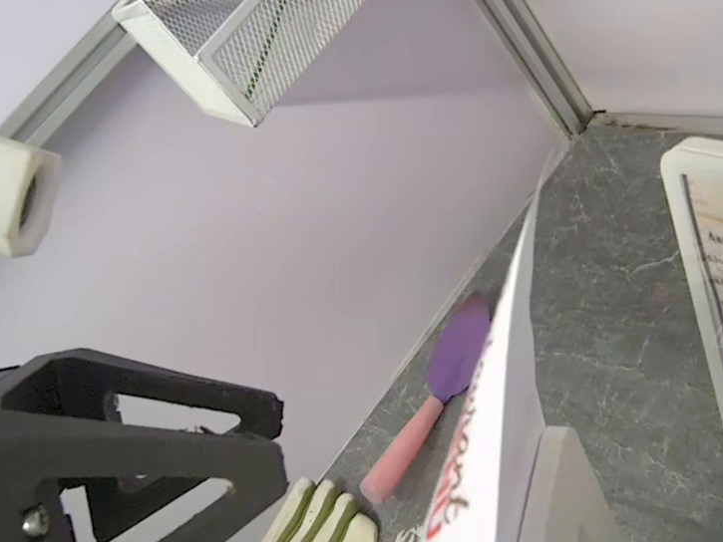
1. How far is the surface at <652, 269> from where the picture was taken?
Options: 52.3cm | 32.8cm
52.3cm
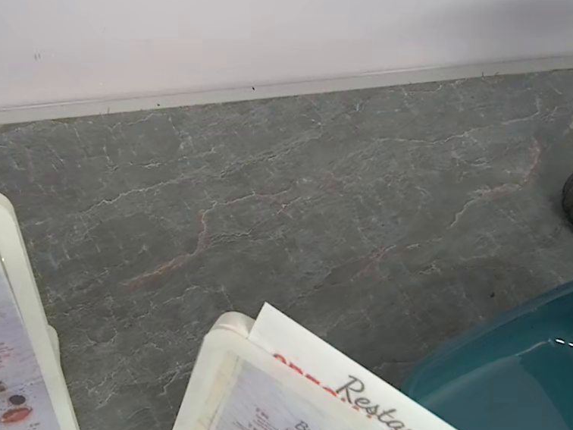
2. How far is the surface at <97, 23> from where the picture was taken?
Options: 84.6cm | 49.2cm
49.2cm
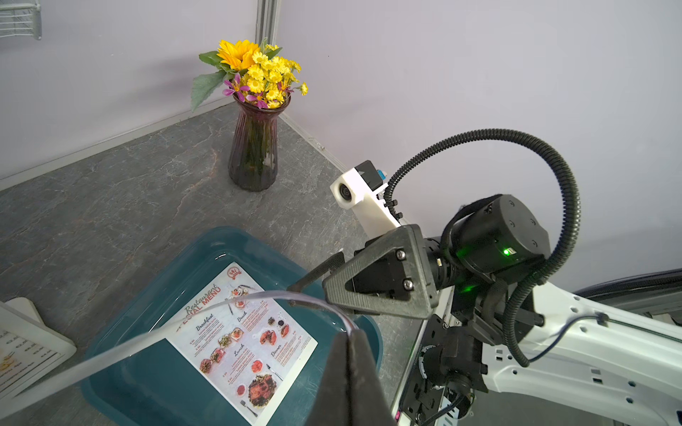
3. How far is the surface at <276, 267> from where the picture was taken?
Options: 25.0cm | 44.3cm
44.3cm
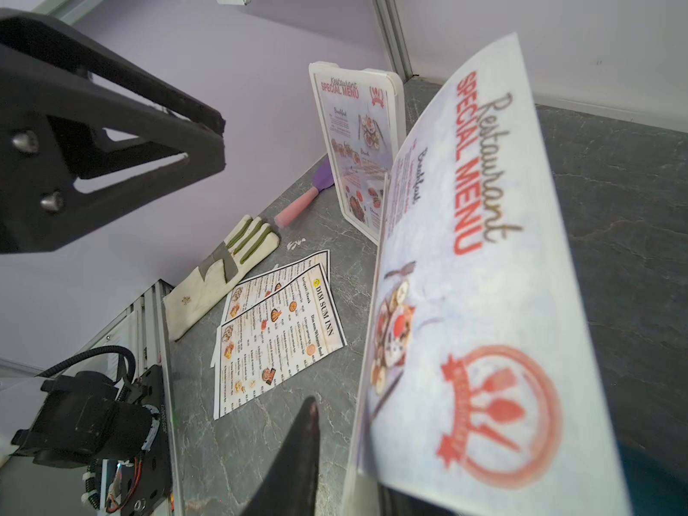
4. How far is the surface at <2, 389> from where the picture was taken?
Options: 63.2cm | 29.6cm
29.6cm
